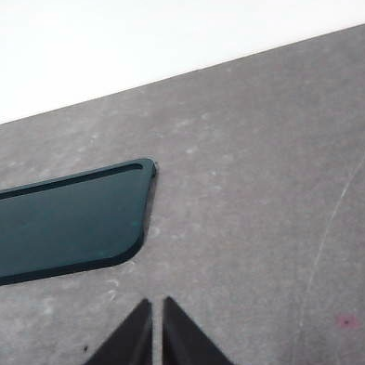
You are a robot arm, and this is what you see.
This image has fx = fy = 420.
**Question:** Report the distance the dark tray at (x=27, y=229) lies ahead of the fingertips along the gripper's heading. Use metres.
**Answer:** 0.27 metres

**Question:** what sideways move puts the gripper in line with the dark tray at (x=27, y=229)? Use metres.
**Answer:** 0.13 metres left

